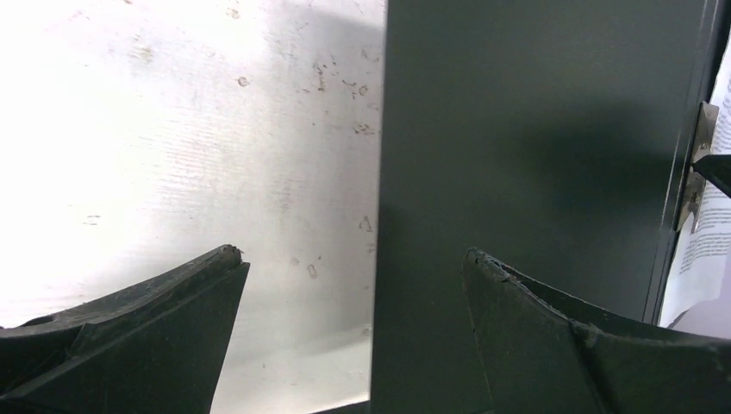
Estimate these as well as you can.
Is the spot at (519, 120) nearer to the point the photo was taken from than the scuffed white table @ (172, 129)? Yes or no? Yes
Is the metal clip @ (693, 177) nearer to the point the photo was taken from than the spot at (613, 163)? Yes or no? No
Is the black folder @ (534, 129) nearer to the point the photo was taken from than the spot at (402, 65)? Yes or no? No
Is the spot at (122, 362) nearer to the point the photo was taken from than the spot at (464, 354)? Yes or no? Yes
